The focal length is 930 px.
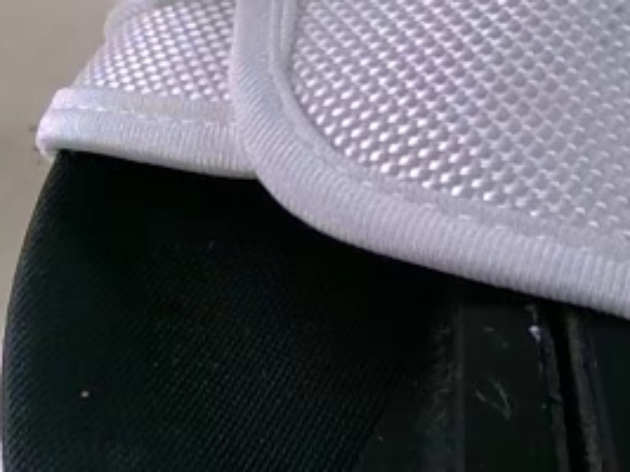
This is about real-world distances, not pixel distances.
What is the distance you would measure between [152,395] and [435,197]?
0.04 m

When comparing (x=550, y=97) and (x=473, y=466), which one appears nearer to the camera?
(x=473, y=466)

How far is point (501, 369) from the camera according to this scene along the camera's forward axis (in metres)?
0.07

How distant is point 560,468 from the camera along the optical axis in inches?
2.34

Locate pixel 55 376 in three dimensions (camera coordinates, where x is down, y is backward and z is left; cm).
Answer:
(1.5, -10.5, 2.7)

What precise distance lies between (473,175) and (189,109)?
3.4cm

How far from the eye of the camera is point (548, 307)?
75 mm

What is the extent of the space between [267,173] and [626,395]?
0.04 meters

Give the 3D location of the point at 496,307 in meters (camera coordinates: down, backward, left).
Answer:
(0.006, -0.074, -0.015)

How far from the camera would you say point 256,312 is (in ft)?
0.34

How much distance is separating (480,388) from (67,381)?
0.06 metres

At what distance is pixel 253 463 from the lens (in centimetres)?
9.6

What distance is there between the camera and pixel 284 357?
101 millimetres

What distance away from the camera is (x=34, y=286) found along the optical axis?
4.41 inches

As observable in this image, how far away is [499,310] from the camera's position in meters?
0.07

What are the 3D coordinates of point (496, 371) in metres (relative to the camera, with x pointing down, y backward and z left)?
(0.010, -0.066, -0.013)

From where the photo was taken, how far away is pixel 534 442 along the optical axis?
60 mm

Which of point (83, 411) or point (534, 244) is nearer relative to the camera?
point (534, 244)

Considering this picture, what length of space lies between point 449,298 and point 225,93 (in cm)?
3.6
